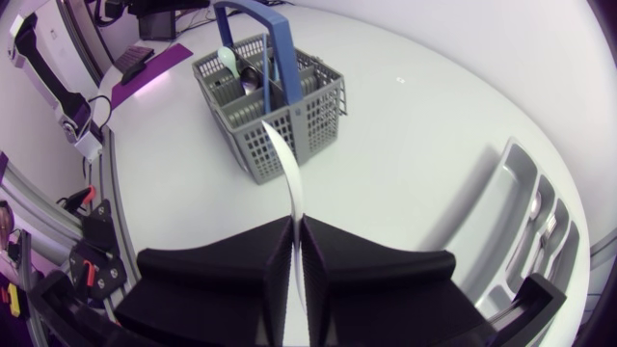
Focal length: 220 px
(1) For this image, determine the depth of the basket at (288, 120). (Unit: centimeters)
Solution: 23.8 centimeters.
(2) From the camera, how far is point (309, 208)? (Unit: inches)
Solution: 11.1 inches.
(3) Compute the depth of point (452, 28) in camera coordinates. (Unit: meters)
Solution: 0.431 meters.
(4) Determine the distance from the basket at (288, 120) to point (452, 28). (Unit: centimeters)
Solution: 60.4 centimeters.
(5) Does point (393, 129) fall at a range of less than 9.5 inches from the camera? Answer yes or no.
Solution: No.
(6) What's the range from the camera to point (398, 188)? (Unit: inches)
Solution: 11.2 inches.
